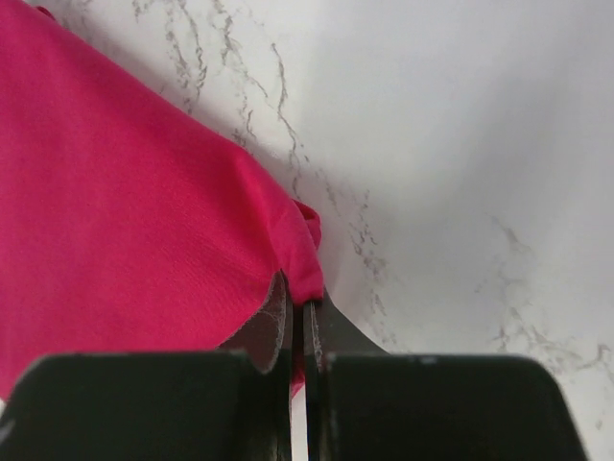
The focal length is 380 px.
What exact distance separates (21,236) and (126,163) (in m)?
0.074

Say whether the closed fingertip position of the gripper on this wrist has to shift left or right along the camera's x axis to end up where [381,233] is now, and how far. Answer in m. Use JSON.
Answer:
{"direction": "right", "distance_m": 0.035}

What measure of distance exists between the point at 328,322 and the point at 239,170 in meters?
0.088

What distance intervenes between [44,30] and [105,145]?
5.6 cm

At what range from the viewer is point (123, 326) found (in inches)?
7.10

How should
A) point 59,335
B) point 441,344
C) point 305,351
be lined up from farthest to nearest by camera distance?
point 59,335
point 441,344
point 305,351

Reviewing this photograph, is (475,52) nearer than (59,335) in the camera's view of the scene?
Yes

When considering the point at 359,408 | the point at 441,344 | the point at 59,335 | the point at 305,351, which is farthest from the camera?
the point at 59,335

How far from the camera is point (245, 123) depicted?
6.55 inches

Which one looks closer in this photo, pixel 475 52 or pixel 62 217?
pixel 475 52

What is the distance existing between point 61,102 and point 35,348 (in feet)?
0.417

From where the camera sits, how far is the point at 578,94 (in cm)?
13.1

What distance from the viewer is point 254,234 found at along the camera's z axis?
156mm

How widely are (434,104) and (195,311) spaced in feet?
0.436

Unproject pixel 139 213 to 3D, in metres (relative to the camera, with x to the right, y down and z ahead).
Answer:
(-0.075, -0.008, 0.170)

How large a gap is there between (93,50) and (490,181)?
18.0cm

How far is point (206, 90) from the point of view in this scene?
0.168 meters

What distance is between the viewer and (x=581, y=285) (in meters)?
0.145

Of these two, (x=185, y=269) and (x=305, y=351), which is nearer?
(x=305, y=351)

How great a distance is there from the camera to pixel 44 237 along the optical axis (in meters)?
0.186

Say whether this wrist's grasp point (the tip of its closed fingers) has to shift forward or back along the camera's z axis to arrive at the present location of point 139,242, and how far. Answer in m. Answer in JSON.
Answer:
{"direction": "forward", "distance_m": 0.023}

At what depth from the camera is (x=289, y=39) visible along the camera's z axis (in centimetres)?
15.3

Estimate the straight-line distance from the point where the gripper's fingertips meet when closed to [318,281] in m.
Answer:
0.022

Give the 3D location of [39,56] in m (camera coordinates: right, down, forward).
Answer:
(-0.120, -0.079, 0.168)

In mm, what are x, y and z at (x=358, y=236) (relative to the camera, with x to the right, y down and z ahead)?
(23, 2, 165)

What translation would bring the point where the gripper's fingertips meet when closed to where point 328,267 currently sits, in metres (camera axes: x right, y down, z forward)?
(0.013, -0.004, 0.023)

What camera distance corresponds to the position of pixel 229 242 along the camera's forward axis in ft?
0.519
